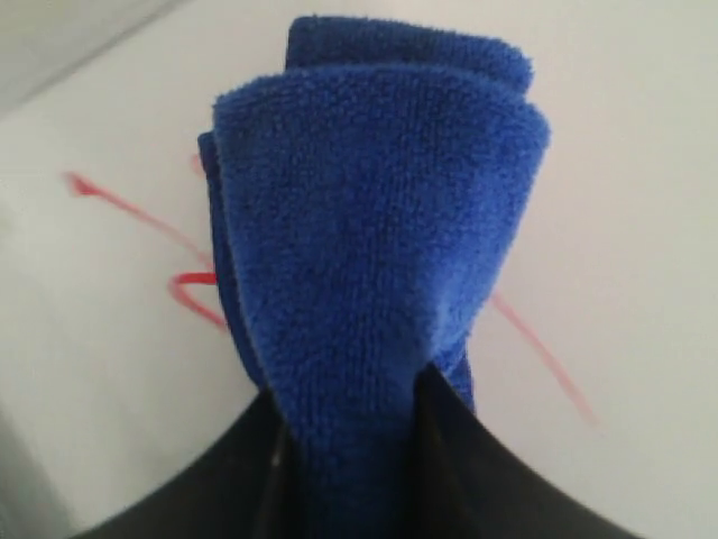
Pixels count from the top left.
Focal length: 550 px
How much farther pixel (620, 423) is than pixel (274, 411) from the camera: 6.2 cm.
The camera sees pixel (343, 147) at a depth of 9.5 cm.
Measured from the camera, pixel (180, 482) is 6.8 cm away.
The camera is separated from pixel (338, 230) by 9.2 cm.
The estimated depth of pixel (706, 100) from the camera is 16.5 cm.
In camera coordinates, pixel (296, 277) has a depth of 9.2 cm.
